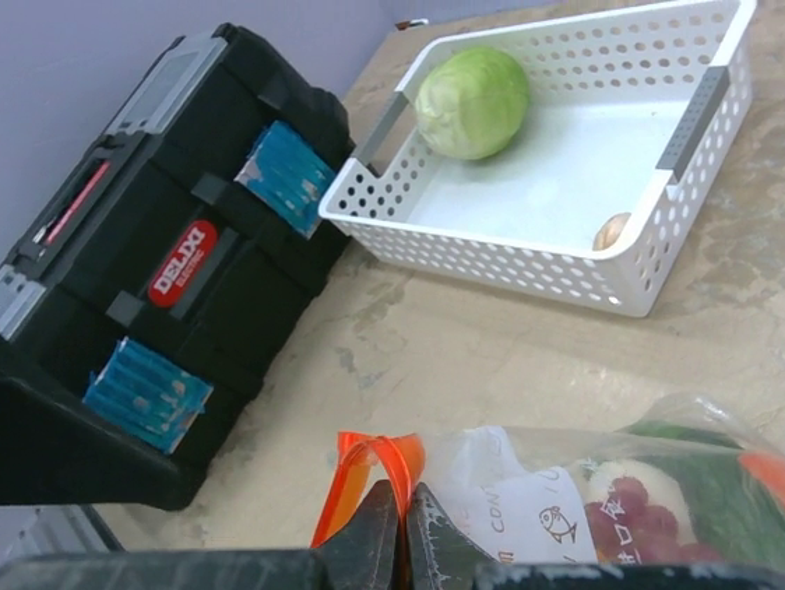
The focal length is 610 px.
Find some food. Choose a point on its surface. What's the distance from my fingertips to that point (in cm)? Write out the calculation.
Where the fingertips would meet: pixel (402, 493), depth ≈ 14.6 cm
Food: pixel (472, 94), depth ≈ 48.2 cm
Ahead = object depth - fingertip depth = 48.2 - 14.6 = 33.6 cm
Right of the fingertips ≈ 5.1 cm
Down from the fingertips ≈ -23.4 cm
Straight-line distance = √(ahead² + right² + down²) = √(33.6² + 5.1² + (-23.4)²) = 41.3 cm
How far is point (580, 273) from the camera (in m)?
0.369
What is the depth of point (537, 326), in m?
0.442
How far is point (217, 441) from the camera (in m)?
0.567
